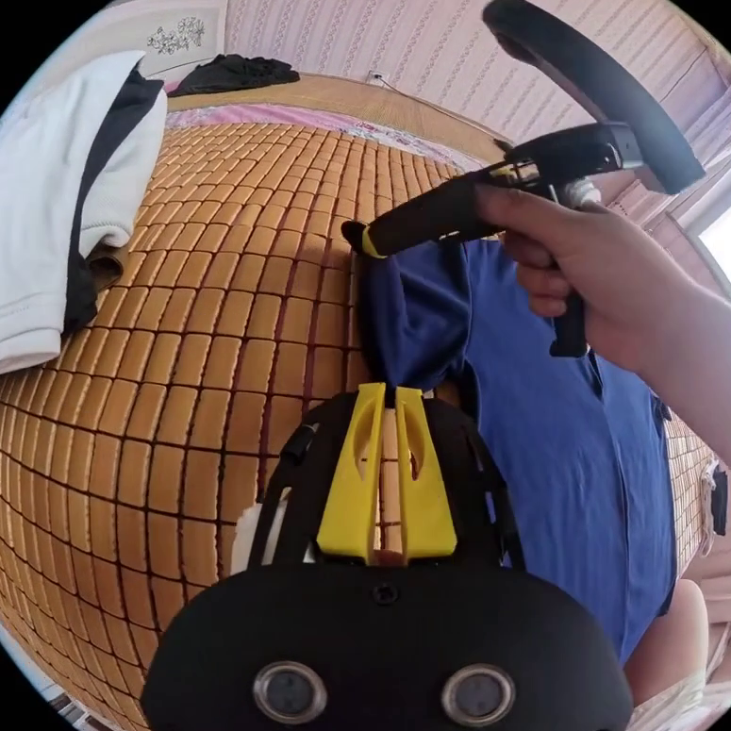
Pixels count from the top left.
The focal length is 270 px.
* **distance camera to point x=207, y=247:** 19.6 cm
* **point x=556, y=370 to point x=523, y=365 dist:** 5.5 cm
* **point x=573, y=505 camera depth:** 16.8 cm
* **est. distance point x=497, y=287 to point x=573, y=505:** 23.5 cm
